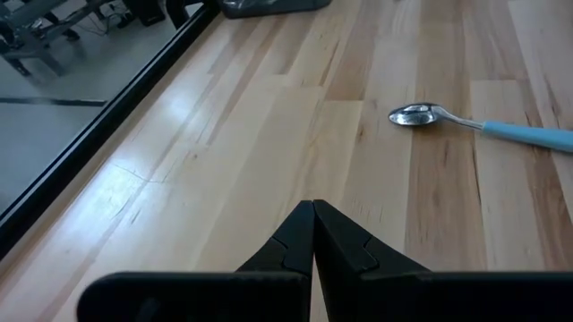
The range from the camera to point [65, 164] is eleven inches.
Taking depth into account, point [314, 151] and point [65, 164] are ten inches apart.
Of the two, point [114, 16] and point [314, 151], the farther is point [114, 16].
